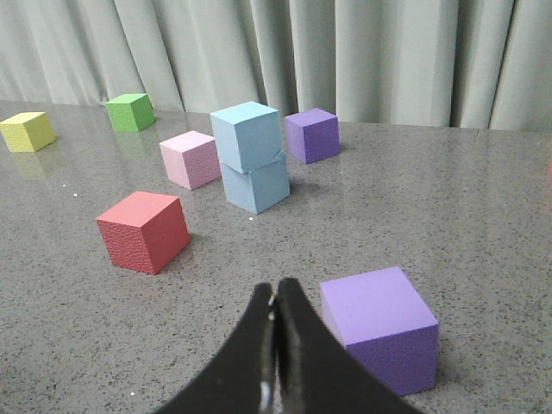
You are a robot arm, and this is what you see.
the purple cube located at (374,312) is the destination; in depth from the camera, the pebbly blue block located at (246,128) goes closer
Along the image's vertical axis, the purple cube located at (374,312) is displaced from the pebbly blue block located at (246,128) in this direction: down.
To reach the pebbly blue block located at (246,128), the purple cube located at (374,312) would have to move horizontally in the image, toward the left.
